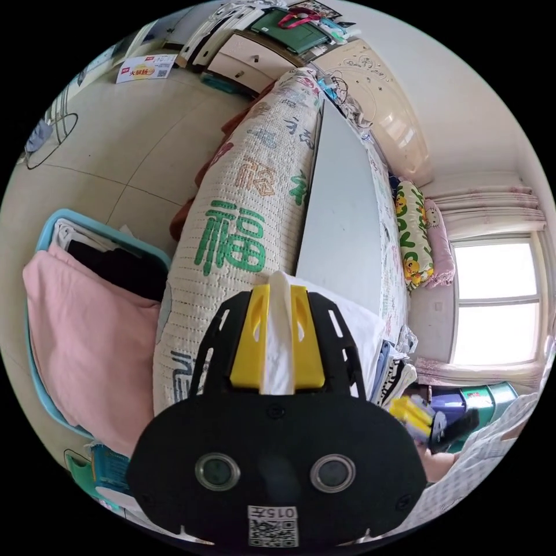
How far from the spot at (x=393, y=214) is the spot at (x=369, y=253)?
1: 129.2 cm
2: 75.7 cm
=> 1: 129.2 cm
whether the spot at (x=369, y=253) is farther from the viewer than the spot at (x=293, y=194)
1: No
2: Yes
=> 2: Yes
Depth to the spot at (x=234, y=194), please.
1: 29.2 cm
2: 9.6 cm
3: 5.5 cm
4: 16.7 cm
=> 1: 29.2 cm
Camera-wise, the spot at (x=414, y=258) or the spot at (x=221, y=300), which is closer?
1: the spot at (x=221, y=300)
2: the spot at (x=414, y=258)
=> 1: the spot at (x=221, y=300)
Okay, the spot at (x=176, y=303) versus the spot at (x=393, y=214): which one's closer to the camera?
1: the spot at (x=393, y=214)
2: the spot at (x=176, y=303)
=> 2: the spot at (x=176, y=303)
